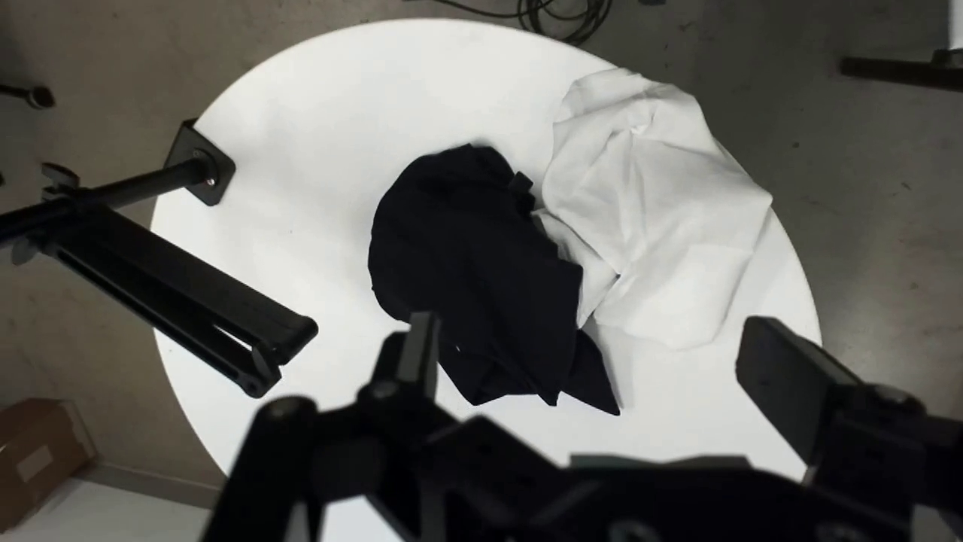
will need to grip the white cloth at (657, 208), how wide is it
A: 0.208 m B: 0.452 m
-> A
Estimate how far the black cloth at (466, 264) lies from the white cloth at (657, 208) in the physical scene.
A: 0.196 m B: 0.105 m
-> A
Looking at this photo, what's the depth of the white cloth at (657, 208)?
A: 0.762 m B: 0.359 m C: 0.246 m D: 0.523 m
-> D
